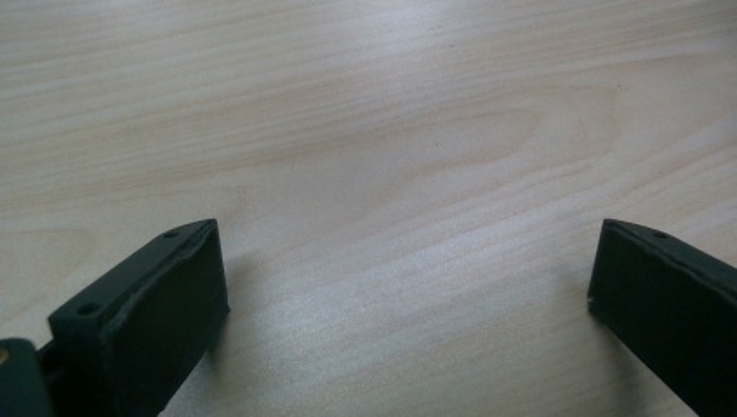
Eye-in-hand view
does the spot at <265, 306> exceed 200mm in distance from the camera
no
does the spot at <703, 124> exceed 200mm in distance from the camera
no
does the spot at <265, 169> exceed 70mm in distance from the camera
yes
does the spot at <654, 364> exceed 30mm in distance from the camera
yes
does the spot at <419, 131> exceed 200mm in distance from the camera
no
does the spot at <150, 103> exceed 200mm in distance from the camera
no
